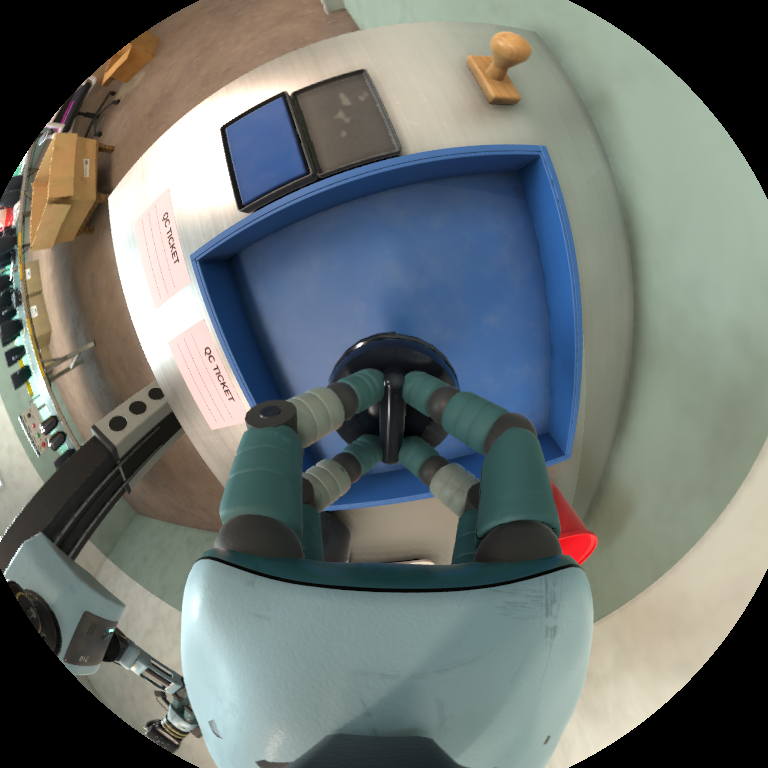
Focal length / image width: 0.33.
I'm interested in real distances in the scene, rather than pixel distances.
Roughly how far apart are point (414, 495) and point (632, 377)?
29.9cm

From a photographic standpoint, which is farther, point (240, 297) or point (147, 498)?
point (147, 498)

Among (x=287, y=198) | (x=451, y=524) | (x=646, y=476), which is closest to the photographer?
(x=287, y=198)

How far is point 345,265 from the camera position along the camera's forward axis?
19.1 cm

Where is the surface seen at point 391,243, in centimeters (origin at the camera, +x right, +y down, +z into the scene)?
(0.6, -11.1, 18.2)

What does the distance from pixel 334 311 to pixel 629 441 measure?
0.394 metres

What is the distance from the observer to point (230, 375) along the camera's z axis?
0.244m

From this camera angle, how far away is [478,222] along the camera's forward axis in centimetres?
16.9

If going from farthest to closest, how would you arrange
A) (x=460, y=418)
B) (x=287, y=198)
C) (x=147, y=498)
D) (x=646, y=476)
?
(x=147, y=498) > (x=646, y=476) > (x=287, y=198) > (x=460, y=418)

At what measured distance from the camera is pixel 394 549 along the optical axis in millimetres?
370

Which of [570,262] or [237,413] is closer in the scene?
[570,262]

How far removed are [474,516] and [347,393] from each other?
0.067 metres

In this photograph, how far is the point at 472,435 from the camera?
0.264ft

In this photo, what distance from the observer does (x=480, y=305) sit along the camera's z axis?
199 millimetres

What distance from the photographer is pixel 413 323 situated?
0.687 ft

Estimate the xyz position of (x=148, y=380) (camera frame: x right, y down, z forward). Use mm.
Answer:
(-1734, -26, 1328)

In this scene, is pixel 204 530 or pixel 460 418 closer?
pixel 460 418

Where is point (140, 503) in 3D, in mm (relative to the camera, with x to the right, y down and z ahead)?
(-3680, 1806, 2317)

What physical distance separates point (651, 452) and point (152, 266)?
628mm

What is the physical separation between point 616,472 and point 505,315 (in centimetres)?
31.1

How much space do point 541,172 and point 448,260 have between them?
0.355ft

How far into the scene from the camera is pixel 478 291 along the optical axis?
7.63 inches

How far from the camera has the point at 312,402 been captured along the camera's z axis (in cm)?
8.5
